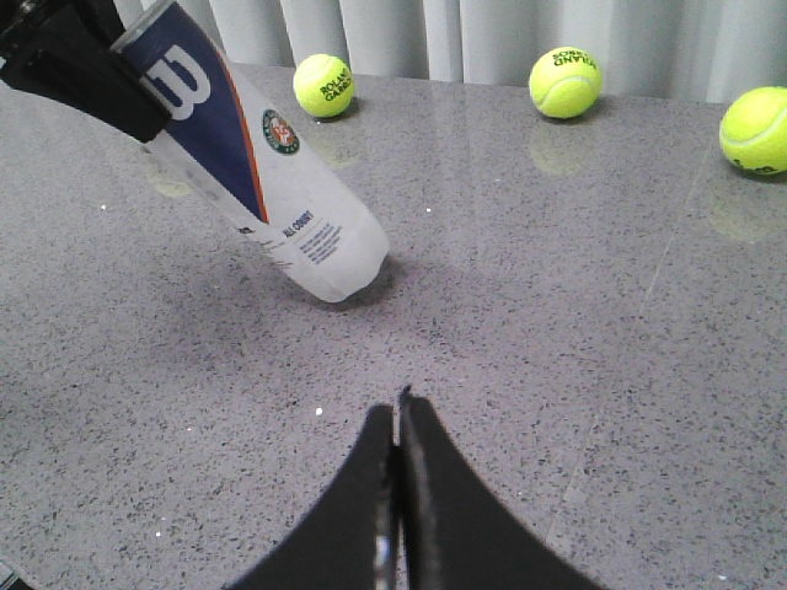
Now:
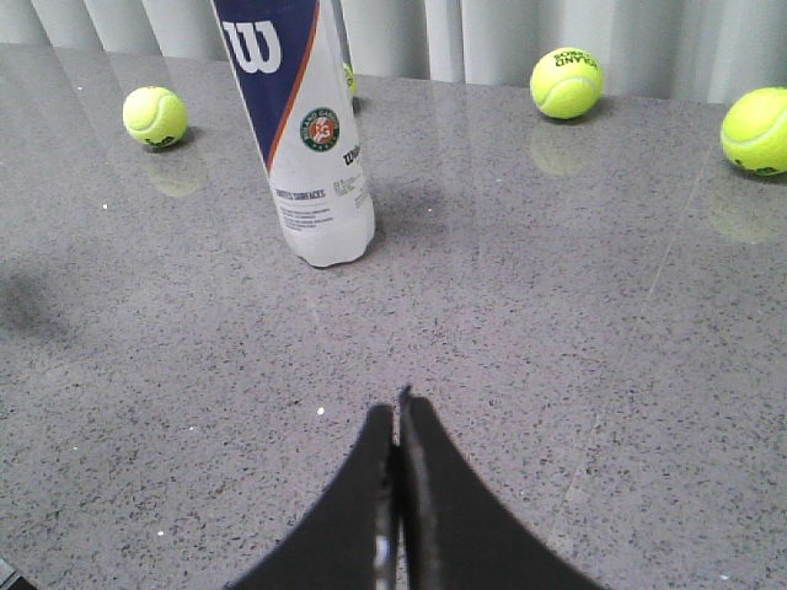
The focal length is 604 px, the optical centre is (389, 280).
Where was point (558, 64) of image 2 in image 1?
[557, 64]
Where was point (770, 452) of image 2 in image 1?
[768, 452]
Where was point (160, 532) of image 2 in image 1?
[158, 533]
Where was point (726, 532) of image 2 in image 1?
[724, 532]
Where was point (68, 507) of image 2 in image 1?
[65, 508]
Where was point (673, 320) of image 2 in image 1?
[671, 319]
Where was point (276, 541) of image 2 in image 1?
[273, 542]
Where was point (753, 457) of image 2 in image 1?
[751, 457]
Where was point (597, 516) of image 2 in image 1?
[595, 516]
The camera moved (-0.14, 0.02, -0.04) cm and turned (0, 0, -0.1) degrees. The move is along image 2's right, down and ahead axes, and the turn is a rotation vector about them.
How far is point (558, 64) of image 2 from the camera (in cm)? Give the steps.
Same point in image 1: (557, 64)
Lens distortion: small
Without the rotation = (557, 64) rotated by (0, 0, 0.1) degrees = (557, 64)
Disparity in x = 557 - 558 = -1 px, too small to triangulate
Depth ≈ 57.9 cm
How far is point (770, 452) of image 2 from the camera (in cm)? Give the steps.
Same point in image 1: (768, 452)
Lens distortion: small
Without the rotation = (768, 452) rotated by (0, 0, 0.1) degrees = (768, 453)
Disparity in x = 768 - 770 = -2 px, too small to triangulate
Depth ≈ 30.4 cm
